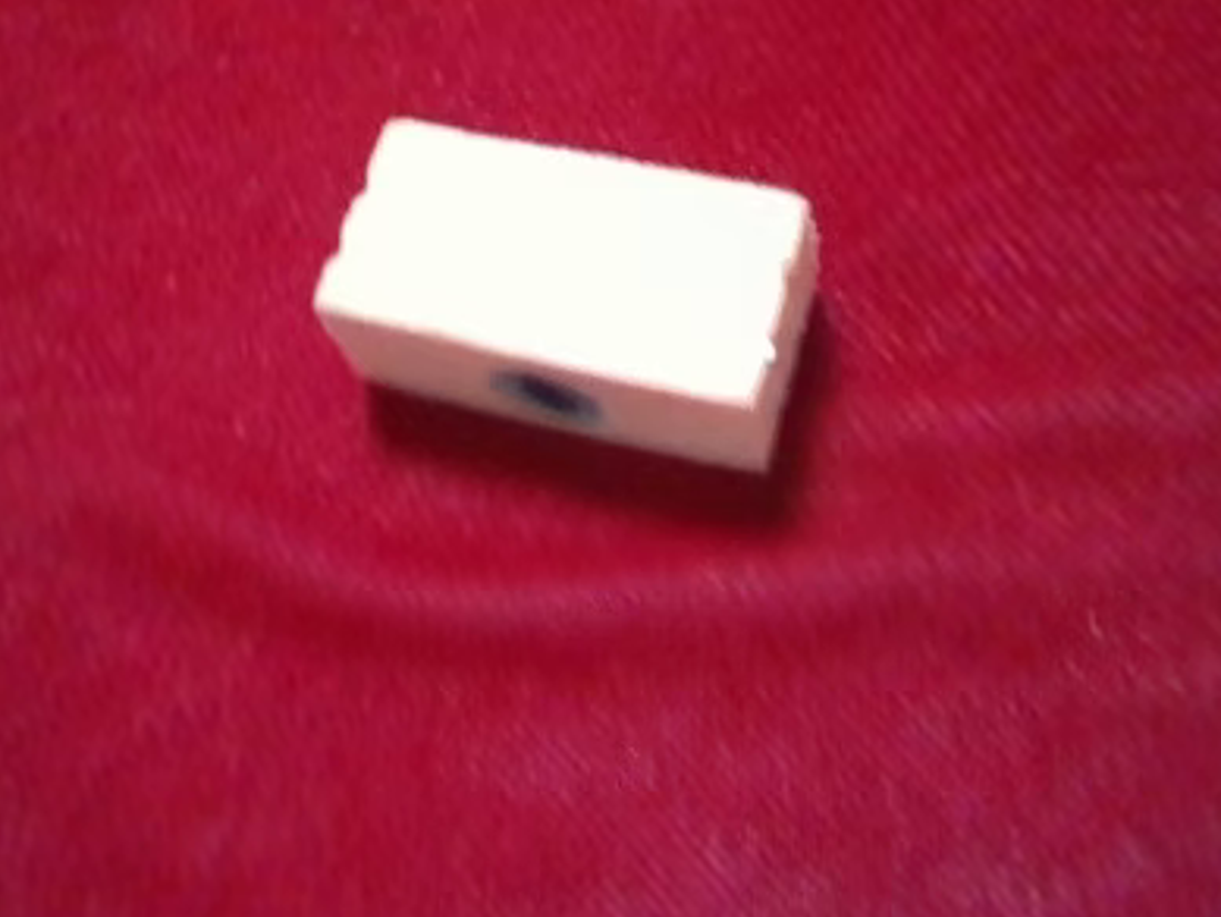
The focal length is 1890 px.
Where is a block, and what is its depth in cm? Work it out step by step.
Location: (591, 293)
Edge pixels: (340, 239), (798, 337)
Span in pixels = √((798 - 340)² + (337 - 239)²) = 468 px
Physical span ≈ 6.4 cm
Depth = focal length × physical span / span in pixels = 1890 × 6.4 / 468 = 25.8 cm
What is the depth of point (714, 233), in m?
0.25
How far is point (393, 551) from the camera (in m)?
0.28
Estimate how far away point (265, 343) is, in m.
0.29
